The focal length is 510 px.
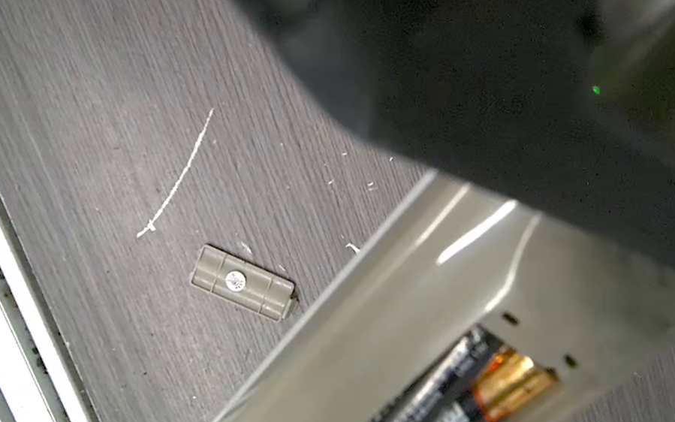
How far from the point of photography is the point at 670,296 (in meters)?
0.072

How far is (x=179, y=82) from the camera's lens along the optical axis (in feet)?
0.909

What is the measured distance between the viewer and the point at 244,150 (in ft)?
0.921

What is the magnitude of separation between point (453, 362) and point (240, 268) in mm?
218

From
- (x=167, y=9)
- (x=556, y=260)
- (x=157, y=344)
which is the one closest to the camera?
(x=556, y=260)

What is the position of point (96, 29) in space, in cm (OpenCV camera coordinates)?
(-12.7, -8.9, 27.4)

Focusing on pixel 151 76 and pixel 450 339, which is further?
pixel 151 76

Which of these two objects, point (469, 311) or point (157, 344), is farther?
point (157, 344)

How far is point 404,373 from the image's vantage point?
0.077 metres

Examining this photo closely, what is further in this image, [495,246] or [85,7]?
[85,7]

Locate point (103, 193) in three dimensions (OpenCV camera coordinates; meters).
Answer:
(-0.130, -0.008, 0.283)

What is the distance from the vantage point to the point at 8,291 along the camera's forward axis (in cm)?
29.5

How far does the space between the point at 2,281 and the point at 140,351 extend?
88mm

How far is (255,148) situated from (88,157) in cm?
9.1

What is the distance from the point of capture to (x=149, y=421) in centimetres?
29.8

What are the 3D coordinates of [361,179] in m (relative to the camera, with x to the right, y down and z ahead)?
(0.013, -0.015, 0.283)

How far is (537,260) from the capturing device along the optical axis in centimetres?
7.0

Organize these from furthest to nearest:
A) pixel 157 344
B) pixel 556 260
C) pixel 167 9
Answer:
pixel 157 344 → pixel 167 9 → pixel 556 260

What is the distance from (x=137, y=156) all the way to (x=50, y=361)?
0.124 m

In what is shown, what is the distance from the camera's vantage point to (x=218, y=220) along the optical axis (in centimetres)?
28.5

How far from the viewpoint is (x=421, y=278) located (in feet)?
0.238

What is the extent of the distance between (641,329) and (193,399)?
0.897 ft
